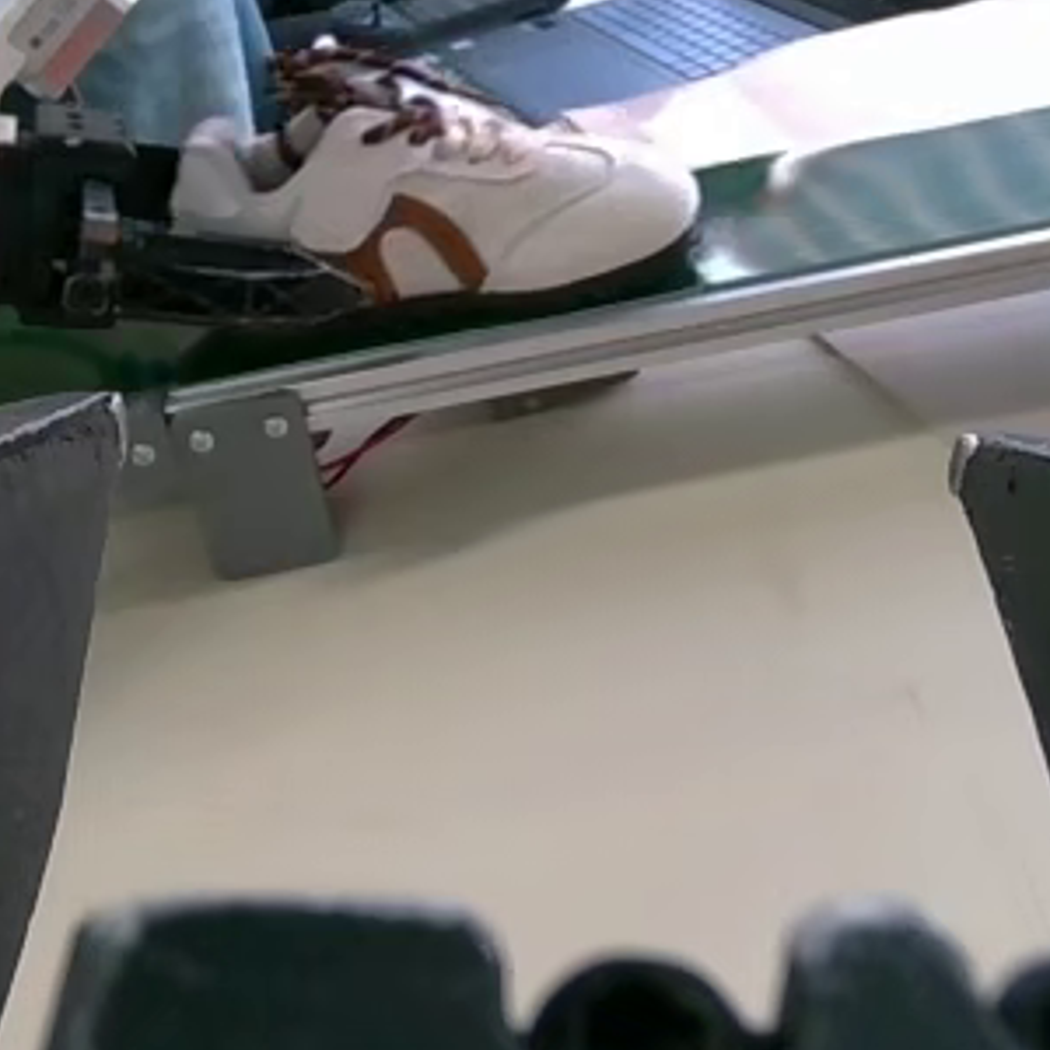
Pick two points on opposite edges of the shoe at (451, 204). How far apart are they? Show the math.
Physical size ≈ 13.9 cm
Edges: (223, 127), (663, 276)
Size in pixels = √((663 - 223)² + (276 - 127)²) = 465 px
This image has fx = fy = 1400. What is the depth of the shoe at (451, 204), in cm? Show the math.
Depth = focal length · physical size / size in pixels = 1400 · 13.9 / 465 = 41.8 cm
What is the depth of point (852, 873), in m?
0.314
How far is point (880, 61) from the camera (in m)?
0.699
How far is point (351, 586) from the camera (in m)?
0.421
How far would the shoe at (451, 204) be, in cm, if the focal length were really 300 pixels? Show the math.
Depth = focal length · physical size / size in pixels = 300 · 13.9 / 465 = 9.0 cm
